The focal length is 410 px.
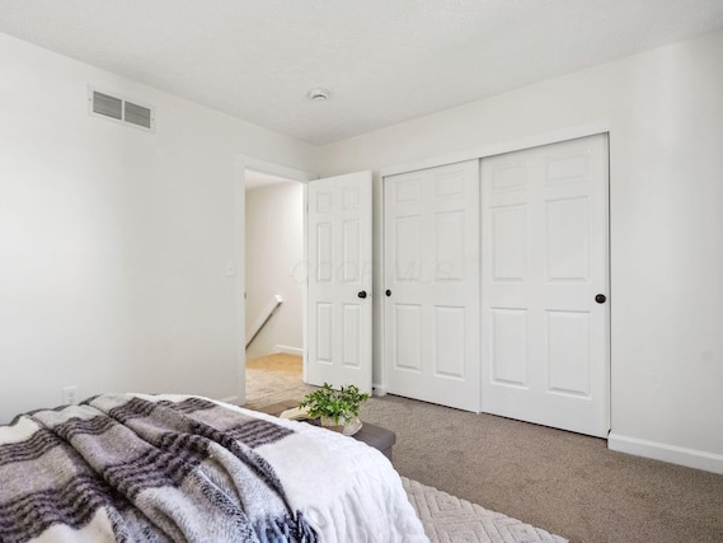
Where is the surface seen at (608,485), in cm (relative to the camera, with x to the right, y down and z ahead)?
(129, 112, 210)

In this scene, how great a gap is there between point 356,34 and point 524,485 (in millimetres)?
2635

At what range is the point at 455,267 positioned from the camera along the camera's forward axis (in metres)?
3.35

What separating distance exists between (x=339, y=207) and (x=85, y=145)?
2015mm

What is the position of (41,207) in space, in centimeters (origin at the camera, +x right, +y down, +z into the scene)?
(-190, -38, 246)

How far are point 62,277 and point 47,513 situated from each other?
6.85ft

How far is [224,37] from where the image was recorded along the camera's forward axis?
2358 mm

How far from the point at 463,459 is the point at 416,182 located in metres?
2.24

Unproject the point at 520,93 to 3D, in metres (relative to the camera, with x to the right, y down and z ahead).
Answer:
(1.18, -1.32, 2.98)

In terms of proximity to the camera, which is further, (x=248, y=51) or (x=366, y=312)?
(x=366, y=312)

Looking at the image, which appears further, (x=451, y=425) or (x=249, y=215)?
(x=249, y=215)

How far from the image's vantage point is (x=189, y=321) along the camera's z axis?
317 cm

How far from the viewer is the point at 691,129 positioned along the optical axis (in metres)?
2.32

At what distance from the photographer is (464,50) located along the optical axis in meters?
2.46

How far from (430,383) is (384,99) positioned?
2.36 m

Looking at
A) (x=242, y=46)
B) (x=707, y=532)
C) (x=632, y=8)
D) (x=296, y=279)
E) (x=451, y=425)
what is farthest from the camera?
(x=296, y=279)

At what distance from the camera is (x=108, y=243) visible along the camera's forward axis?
2749 mm

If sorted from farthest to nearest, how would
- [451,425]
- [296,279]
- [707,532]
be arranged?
[296,279], [451,425], [707,532]

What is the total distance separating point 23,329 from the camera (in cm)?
237

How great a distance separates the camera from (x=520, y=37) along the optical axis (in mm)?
2328

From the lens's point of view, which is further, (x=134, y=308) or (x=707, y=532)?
(x=134, y=308)

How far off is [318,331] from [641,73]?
3.26m

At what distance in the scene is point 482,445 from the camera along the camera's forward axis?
2.61 metres
